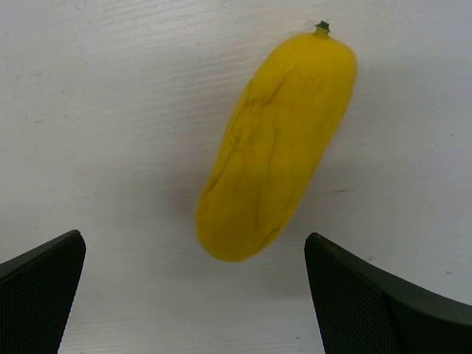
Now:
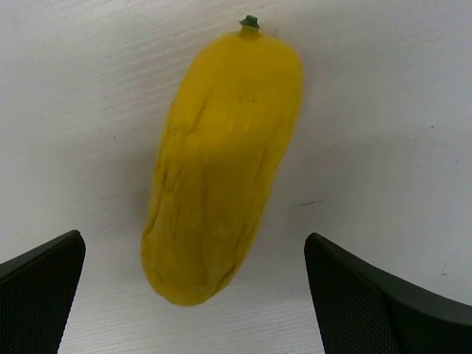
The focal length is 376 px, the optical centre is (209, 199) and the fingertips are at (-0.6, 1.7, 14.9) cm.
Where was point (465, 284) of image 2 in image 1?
[467, 285]
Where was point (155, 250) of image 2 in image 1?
[213, 205]
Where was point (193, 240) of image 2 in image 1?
[252, 196]
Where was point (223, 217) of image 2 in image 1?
[281, 178]
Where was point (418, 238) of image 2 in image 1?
[429, 236]
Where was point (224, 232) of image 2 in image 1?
[278, 193]
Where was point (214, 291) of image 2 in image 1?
[259, 247]
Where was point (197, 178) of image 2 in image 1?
[266, 142]
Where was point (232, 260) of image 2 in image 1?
[280, 219]
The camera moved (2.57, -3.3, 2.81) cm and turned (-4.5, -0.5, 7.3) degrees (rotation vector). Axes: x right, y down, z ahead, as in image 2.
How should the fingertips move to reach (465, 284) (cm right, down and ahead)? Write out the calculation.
In image 1: (467, 285)
Lens distortion: small
With the camera's turn undone = (467, 285) rotated by (4.5, 0.5, -7.3) degrees = (476, 222)
Disparity in y = 222 - 284 = -62 px
Pixels from centre = 222 - 199 = 23 px
Depth = (focal length · move down - pixels from centre · move ahead) / disparity = (376 · (-3.3) - 23 · 2.81) / (-62) = (-1240.8 - 64.63) / (-62) = -1305.43 / (-62) = 21.1 cm
Right of the camera ≈ 14.6 cm
Down from the camera ≈ 4.8 cm
Offset = (right, down, depth) - fingertips = (14.6, 4.8, 21.1) - (-0.6, 1.7, 14.9) = (15.2, 3.1, 6.2) cm
Between the fingers? no
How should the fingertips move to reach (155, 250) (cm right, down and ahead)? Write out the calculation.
In image 1: (213, 205)
Lens distortion: small
With the camera's turn undone = (213, 205) rotated by (4.5, 0.5, -7.3) degrees = (215, 175)
Disparity in y = 175 - 250 = -75 px
Pixels from centre = 175 - 199 = -24 px
Depth = (focal length · move down - pixels from centre · move ahead) / disparity = (376 · (-3.3) - (-24) · 2.81) / (-75) = (-1240.8 - (-67.44)) / (-75) = -1173.36 / (-75) = 15.6 cm
Right of the camera = (x - centre x) · depth / focal length = (155 - 209) · 15.6 / 376 = -2.2 cm
Down from the camera = (y - centre y) · depth / focal length = (250 - 199) · 15.6 / 376 = 2.1 cm
Offset = (right, down, depth) - fingertips = (-2.2, 2.1, 15.6) - (-0.6, 1.7, 14.9) = (-1.6, 0.4, 0.7) cm
Between the fingers? yes
